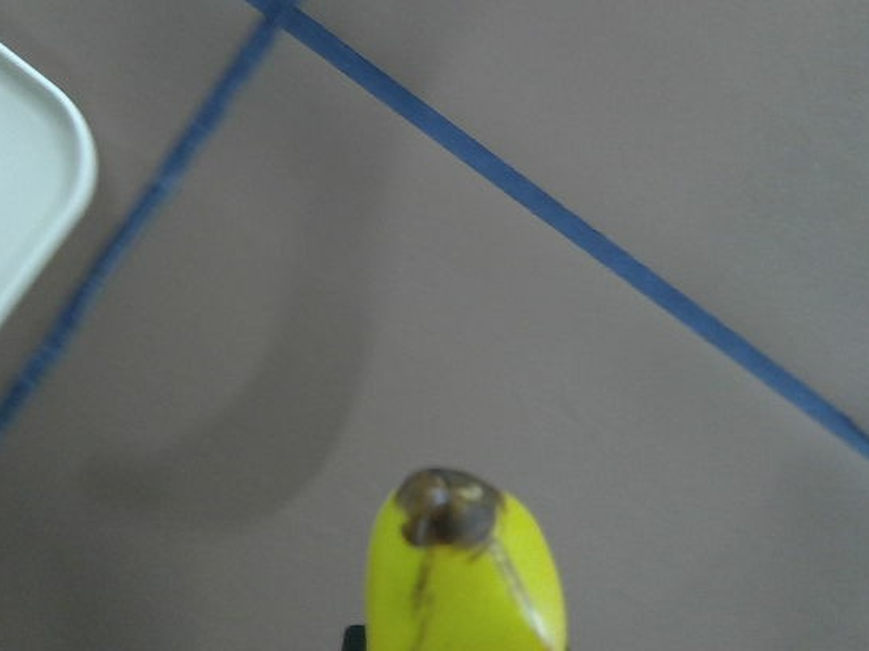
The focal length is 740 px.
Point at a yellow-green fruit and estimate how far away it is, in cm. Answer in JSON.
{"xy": [460, 567], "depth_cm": 15.3}
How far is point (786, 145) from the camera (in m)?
0.311
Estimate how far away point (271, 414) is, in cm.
30.6
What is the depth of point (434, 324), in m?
0.308
